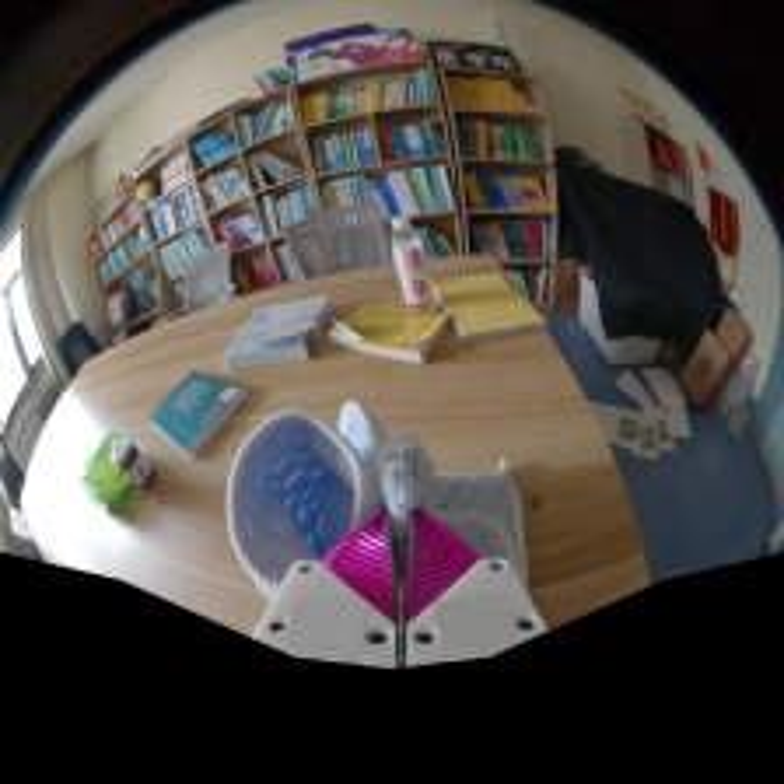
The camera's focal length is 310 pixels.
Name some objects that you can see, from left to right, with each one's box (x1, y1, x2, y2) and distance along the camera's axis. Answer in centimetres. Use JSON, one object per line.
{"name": "teal book", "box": [150, 371, 248, 458], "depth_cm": 52.0}
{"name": "gray plastic chair", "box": [182, 242, 234, 312], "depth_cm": 179.3}
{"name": "light blue book", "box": [224, 294, 332, 371], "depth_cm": 62.5}
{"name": "gray plastic chair", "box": [284, 203, 392, 276], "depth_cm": 129.9}
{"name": "wooden bookshelf", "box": [294, 60, 462, 252], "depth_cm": 167.6}
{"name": "yellow book", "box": [329, 304, 448, 364], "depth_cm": 56.9}
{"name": "white bottle", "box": [392, 217, 438, 312], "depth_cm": 54.7}
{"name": "yellow book", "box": [434, 273, 546, 343], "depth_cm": 61.5}
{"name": "yellow book", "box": [466, 172, 486, 210], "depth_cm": 153.2}
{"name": "cardboard box", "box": [578, 270, 662, 364], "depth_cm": 130.1}

